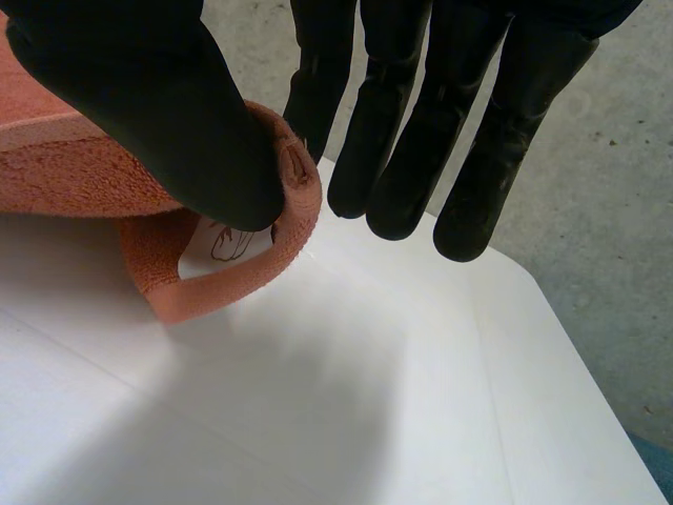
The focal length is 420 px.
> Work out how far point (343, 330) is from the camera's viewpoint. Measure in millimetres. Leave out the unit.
245
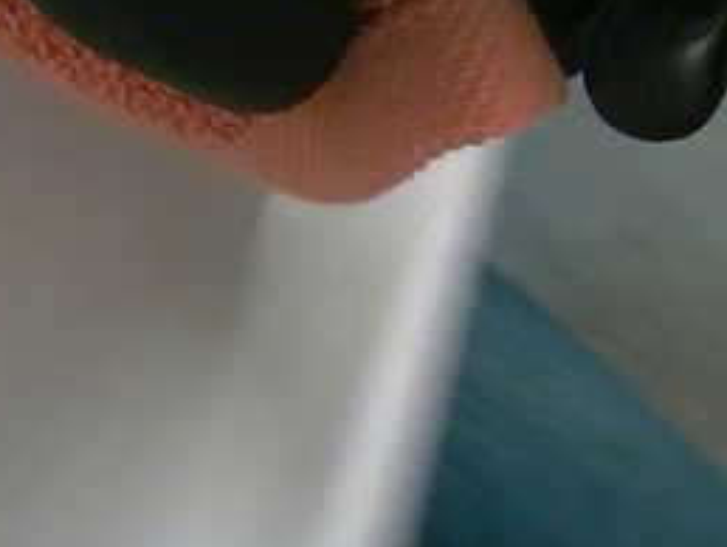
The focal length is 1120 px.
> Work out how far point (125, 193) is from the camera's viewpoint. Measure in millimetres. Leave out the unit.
228
